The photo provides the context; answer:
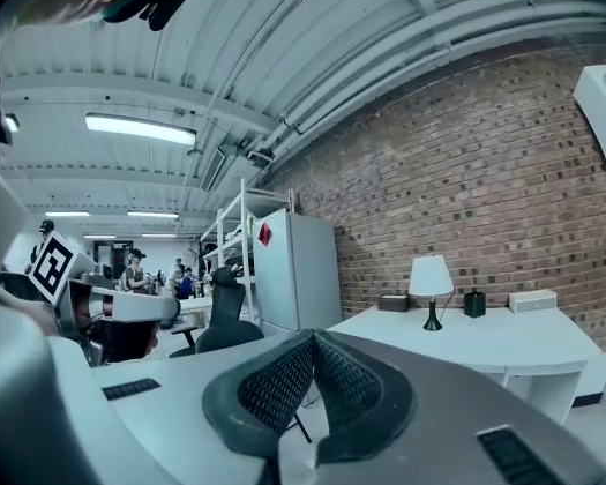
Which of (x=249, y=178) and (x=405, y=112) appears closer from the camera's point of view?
(x=405, y=112)

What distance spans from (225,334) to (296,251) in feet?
2.33

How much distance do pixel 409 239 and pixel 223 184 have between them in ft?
9.41

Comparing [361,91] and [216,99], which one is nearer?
[361,91]

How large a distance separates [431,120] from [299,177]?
1.47 m

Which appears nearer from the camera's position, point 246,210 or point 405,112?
point 405,112

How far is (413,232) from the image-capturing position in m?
1.08

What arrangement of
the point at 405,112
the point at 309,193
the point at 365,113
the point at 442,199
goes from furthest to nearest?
the point at 309,193
the point at 365,113
the point at 405,112
the point at 442,199

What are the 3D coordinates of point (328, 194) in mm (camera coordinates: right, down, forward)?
(251, -479, 1693)

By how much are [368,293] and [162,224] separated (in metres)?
5.57

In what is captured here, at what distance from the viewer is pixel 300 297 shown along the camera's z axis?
117.5 centimetres

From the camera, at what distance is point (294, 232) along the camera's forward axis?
122.7 centimetres

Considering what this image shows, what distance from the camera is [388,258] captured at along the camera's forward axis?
122.4 cm

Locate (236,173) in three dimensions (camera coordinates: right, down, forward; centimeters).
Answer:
(-103.2, -105.0, 251.0)

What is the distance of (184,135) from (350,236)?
1.93 m

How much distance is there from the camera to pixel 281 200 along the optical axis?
192.0cm

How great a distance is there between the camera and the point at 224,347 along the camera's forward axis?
3.044 ft

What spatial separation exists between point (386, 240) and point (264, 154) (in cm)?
179.2

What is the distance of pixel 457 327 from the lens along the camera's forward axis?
0.61 m

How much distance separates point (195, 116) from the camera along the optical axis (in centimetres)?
160.3

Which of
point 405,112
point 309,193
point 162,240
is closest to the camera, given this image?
point 405,112

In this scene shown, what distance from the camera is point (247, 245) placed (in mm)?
1693

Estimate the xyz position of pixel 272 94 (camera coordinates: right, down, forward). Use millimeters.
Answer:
(-343, -1590, 1546)
